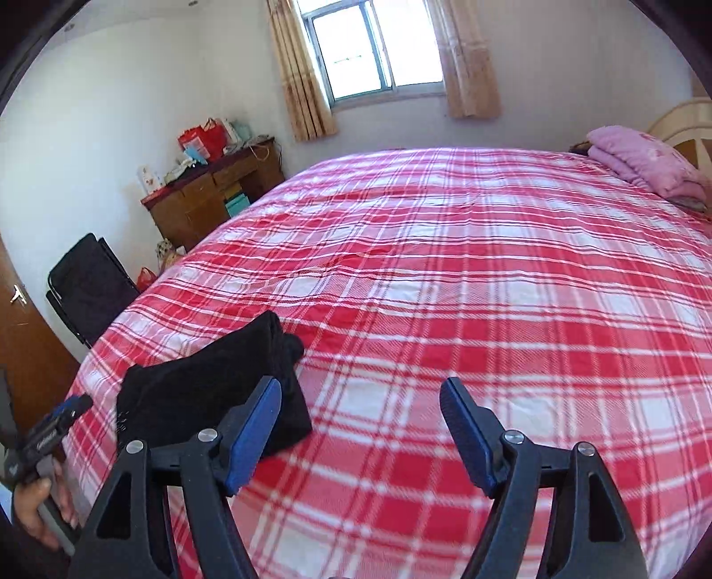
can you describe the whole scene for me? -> it's a bedroom with pale walls, a big bed in the middle and a bright window with curtains at the back. a piece of dark fabric is lying on the bed, and a cluttered wooden desk or dresser stands in the far left corner. black and blue gripper fingers show at the bottom, and a hand is holding a similar device at the lower left.
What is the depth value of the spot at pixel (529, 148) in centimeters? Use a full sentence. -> Measured from the camera, the spot at pixel (529, 148) is 145.9 centimeters away.
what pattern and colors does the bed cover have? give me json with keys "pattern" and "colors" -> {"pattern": "plaid", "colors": ["red", "white"]}
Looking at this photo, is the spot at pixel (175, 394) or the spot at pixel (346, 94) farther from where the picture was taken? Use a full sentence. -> Of the spot at pixel (175, 394) and the spot at pixel (346, 94), the one sitting further away is the spot at pixel (346, 94).
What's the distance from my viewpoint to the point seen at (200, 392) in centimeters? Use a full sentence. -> The range from the camera to the point seen at (200, 392) is 25.4 centimeters.
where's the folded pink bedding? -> it's at the far right end of the bed, next to the headboard.
